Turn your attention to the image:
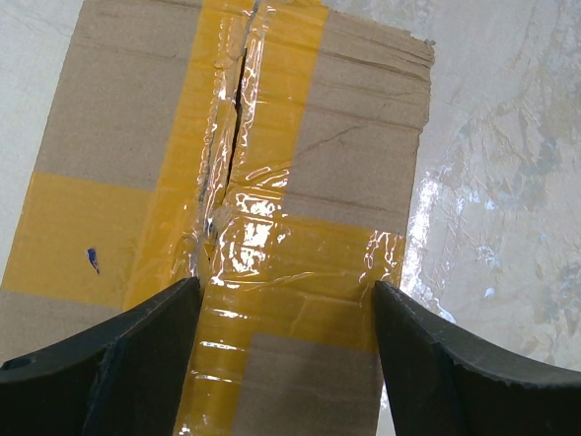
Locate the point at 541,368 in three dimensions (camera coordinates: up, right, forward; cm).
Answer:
(-2.7, 4.5, 6.7)

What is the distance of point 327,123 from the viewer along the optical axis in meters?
0.159

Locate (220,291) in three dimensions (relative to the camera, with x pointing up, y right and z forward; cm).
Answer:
(-2.8, -2.7, 14.9)

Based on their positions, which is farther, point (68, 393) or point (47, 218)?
point (47, 218)

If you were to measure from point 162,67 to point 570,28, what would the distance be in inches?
15.70

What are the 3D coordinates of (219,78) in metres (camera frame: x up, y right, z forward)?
(0.058, -0.029, 0.160)

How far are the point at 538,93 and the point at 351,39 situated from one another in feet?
0.925

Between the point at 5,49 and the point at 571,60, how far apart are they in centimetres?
52.7

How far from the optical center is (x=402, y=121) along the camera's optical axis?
159mm

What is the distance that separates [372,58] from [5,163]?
1.108 ft

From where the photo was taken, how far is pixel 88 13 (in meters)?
0.167

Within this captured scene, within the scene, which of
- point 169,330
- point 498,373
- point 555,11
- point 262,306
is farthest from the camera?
point 555,11

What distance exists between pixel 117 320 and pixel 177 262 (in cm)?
5.0

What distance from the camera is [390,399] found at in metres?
0.118

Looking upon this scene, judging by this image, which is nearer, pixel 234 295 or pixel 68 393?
pixel 68 393

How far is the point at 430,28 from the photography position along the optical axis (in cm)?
36.1

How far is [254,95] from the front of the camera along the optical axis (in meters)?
0.159

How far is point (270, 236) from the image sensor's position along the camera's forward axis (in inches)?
6.00

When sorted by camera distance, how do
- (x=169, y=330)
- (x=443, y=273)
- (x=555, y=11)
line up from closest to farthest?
(x=169, y=330)
(x=443, y=273)
(x=555, y=11)

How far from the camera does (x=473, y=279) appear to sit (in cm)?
32.7

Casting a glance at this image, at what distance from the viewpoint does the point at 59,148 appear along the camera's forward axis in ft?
0.522
